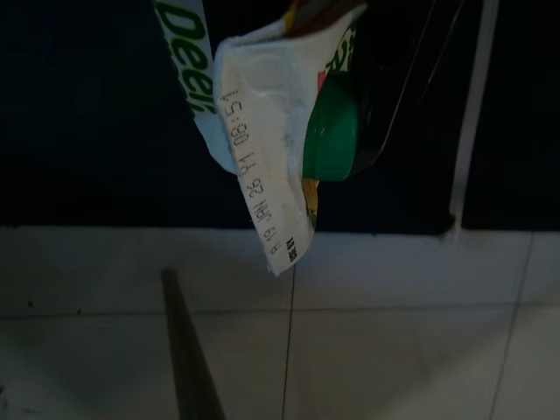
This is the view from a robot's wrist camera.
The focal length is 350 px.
[request] How far is the point at (410, 338) from me, looking through this camera?
[reply] Roughly 88.8cm.
[request] please estimate depth for the dark wooden leg at (188, 350)
[reply] Close to 43.7cm.
[request] Work out how far the point at (490, 283) is from the camera's viewpoint.
[reply] The point at (490, 283) sits about 88.4cm away.
[request] Say the depth of the point at (528, 241).
[reply] 87.0cm from the camera.
